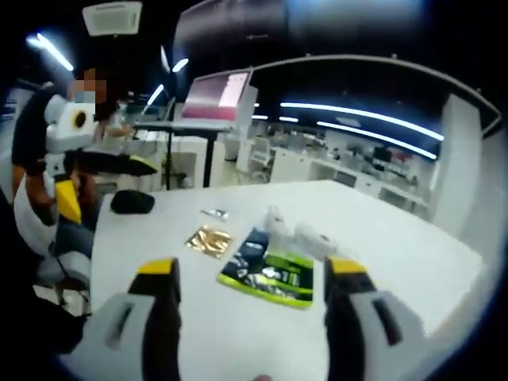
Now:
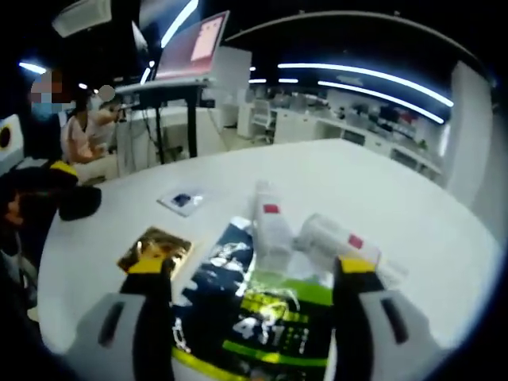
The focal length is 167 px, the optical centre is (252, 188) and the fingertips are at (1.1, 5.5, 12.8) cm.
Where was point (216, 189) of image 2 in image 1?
[240, 208]
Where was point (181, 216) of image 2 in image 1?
[221, 220]
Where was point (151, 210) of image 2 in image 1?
[198, 216]
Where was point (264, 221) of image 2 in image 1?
[276, 224]
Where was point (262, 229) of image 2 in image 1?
[275, 227]
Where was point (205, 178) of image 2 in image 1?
[232, 202]
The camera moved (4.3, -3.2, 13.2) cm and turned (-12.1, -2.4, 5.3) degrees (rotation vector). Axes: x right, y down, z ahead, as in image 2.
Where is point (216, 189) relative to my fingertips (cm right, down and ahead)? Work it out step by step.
Same point in image 1: (240, 208)
Lens distortion: small
With the camera's turn undone = (240, 208) rotated by (12.1, 2.4, -5.3) degrees = (247, 173)
Disparity in x = 247 - 216 = 31 px
Pixels from centre = 247 - 252 = -5 px
Depth = (focal length * move right - pixels from centre * move ahead) / disparity = (167 * 4.3 - (-5) * 13.2) / 31 = (718.1 - (-66)) / 31 = 784.1 / 31 = 25.3 cm
Right of the camera ≈ -5.6 cm
Down from the camera ≈ 0.2 cm
From the fingertips = (right, down, depth) - fingertips = (-5.6, 0.2, 25.3) - (1.1, 5.5, 12.8) = (-6.7, -5.3, 12.5) cm
Between the fingers? no
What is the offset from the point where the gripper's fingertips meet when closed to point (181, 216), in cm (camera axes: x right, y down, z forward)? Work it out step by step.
Same point in image 1: (221, 220)
Lens distortion: too large to triangulate
Estimated depth ≈ 18.5 cm
Right of the camera ≈ -8.5 cm
Down from the camera ≈ 3.4 cm
From the fingertips = (right, down, depth) - fingertips = (-8.5, 3.4, 18.5) - (1.1, 5.5, 12.8) = (-9.6, -2.1, 5.7) cm
Between the fingers? no
